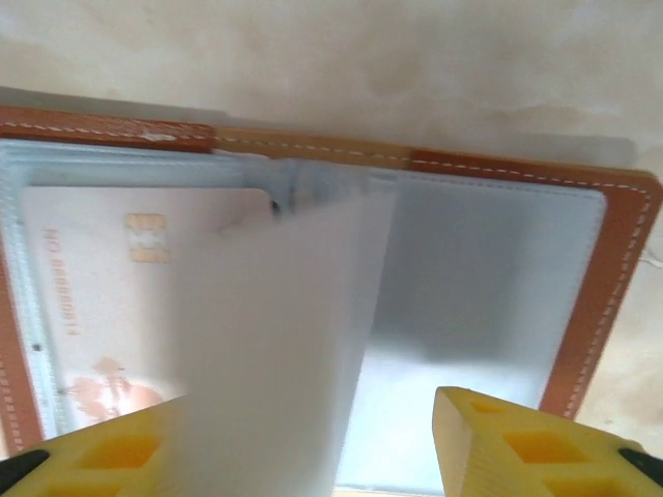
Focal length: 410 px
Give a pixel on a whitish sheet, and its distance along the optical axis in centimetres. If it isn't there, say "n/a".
(280,341), 10.6 cm
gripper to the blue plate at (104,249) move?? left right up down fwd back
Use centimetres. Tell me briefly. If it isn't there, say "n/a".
n/a
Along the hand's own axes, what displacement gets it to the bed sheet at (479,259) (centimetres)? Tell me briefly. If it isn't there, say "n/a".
n/a
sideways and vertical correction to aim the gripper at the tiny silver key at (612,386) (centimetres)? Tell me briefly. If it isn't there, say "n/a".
n/a
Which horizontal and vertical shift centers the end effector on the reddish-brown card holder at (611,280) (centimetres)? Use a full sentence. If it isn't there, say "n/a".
Before approaching the reddish-brown card holder at (611,280), the arm must first move 7.3 cm to the right and 2.0 cm up.
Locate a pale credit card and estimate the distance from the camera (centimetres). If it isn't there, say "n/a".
(104,301), 10.0 cm
